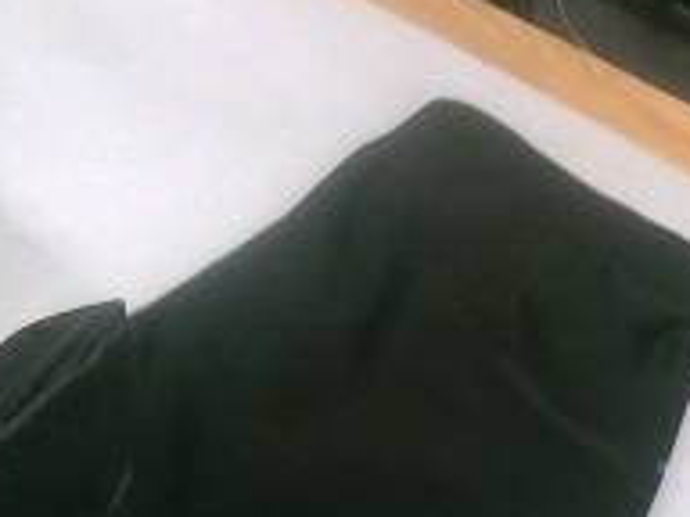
How long would a straight line from the surface at (264,66) to the surface at (249,188) be in inches? Reply in plain English.
=> From the surface at (264,66) to the surface at (249,188) it is 3.9 inches.
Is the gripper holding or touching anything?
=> No gripper contact can be seen.
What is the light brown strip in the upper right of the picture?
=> It looks like the wooden edge of the table or work surface.
Which sits further from the lens, the surface at (131,242) or the surface at (264,66)? Reply in plain English.
=> Between the surface at (264,66) and the surface at (131,242), the object deeper in the scene is the surface at (264,66).
Estimate depth: the spot at (429,339). I need it in inches. Reply in plain English.
=> The spot at (429,339) has a depth from the camera of 11.7 inches.
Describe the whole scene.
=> A large piece of very dark fabric, possibly a garment, lies on a pale white surface. A light wooden edge runs across the upper right, with a dark area beyond it. The image is rather blurry.
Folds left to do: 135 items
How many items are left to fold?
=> 135 items
